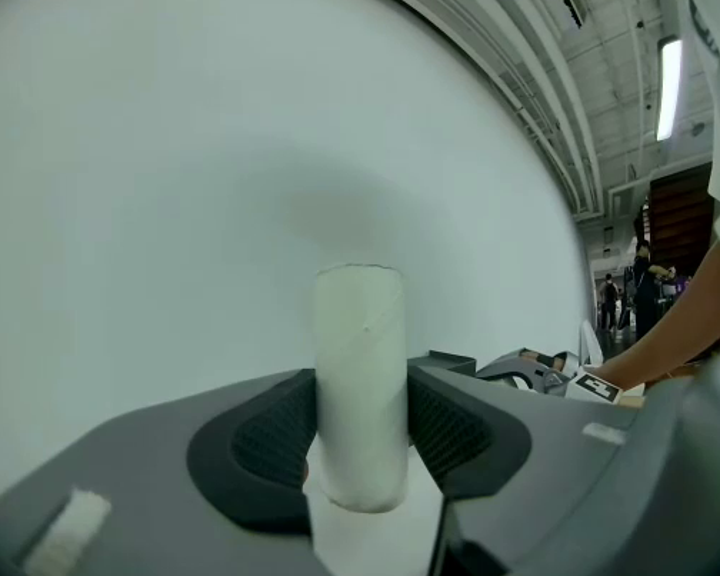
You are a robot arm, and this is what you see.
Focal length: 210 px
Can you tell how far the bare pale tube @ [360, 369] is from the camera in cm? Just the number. 10.1
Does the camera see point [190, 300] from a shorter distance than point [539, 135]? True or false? true
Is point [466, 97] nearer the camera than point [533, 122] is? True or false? true
